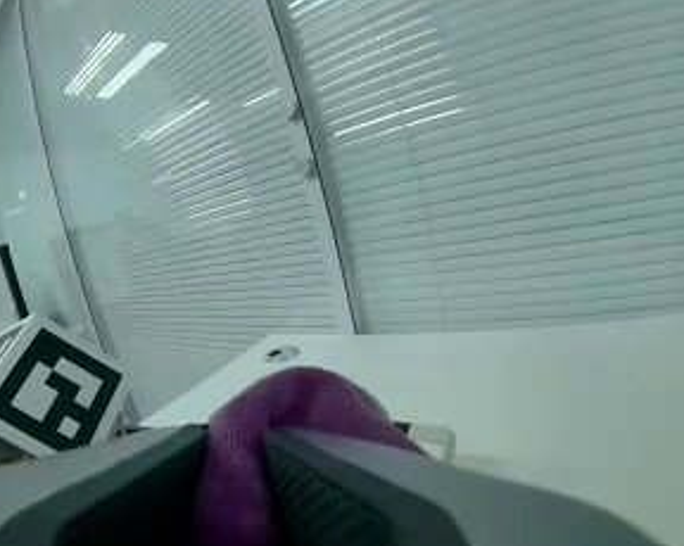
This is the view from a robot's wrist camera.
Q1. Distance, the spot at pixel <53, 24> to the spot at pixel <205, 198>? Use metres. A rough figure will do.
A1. approximately 1.00 metres

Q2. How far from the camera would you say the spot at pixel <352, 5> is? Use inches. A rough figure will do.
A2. approximately 21 inches

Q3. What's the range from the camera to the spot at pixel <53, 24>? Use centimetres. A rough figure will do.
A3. approximately 83 centimetres

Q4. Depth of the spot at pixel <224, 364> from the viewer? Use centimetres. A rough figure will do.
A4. approximately 92 centimetres

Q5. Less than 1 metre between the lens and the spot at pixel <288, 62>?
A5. yes

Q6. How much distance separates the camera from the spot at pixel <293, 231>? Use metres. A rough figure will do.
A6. approximately 0.71 metres

